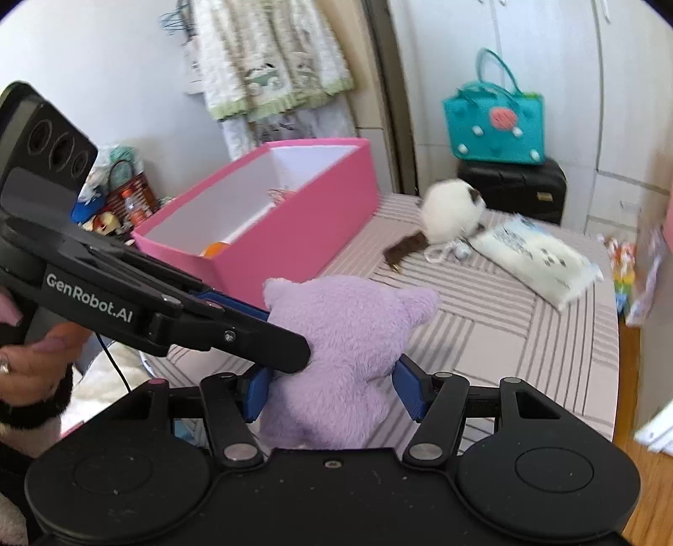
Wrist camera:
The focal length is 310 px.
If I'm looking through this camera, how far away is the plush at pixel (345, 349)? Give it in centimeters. 13.3 centimeters.
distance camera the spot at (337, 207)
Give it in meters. 0.369 meters.
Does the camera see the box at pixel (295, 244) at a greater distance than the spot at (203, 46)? Nope.
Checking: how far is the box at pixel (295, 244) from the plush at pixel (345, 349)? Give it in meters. 0.211 meters.
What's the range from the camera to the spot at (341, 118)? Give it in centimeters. 119.0 centimeters.
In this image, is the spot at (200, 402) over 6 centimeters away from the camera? Yep.
